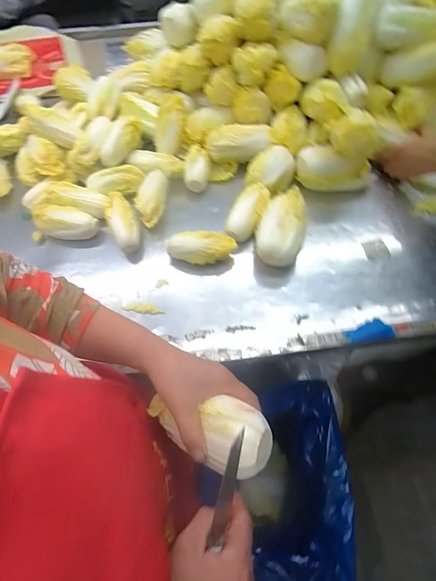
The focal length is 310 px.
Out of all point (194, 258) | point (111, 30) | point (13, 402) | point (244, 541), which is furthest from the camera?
point (111, 30)

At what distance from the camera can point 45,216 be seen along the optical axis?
54.7 centimetres

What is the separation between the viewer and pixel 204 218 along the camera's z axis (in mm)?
596

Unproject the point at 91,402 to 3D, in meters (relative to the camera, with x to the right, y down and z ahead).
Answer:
(-0.085, 0.075, 0.206)

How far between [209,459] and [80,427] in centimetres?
15.4

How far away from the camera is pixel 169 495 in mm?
311

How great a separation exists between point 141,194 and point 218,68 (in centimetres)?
29.7

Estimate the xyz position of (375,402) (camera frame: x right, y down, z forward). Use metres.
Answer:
(0.474, 0.337, 0.925)

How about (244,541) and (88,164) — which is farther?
(88,164)

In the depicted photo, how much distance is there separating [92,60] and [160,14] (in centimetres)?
48.5

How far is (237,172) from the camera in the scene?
0.652 metres

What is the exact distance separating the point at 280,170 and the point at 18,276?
1.577 feet

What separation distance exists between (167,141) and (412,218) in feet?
1.699

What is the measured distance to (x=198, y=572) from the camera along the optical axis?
0.245m

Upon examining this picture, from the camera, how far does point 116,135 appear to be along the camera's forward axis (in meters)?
0.594

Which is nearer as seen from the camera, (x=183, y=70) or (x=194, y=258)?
(x=194, y=258)

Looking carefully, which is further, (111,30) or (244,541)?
(111,30)

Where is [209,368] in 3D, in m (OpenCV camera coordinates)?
(-0.009, 0.084, 0.331)

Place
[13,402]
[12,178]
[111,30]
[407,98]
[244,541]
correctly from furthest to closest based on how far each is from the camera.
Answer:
1. [111,30]
2. [12,178]
3. [407,98]
4. [244,541]
5. [13,402]

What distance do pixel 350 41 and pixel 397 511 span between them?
1106mm

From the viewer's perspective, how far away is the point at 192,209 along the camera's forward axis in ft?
2.003

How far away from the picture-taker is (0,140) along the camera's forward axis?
2.025ft

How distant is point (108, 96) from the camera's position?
0.639m
